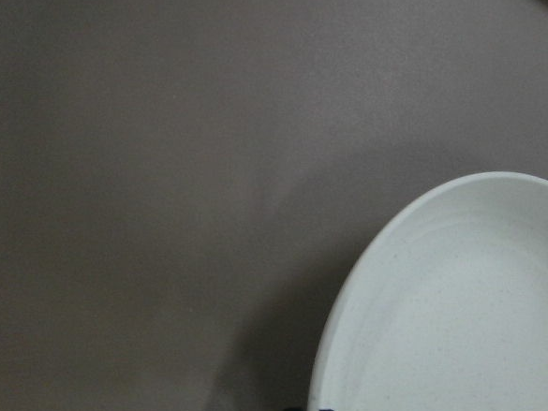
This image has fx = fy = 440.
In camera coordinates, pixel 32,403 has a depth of 0.16m.
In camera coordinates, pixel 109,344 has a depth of 0.17m.
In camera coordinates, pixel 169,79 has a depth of 0.19m.
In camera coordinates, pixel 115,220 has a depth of 0.18m.
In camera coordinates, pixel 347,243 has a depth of 0.20m.
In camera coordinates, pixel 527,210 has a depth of 0.21m.
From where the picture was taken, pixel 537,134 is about 0.25m away.
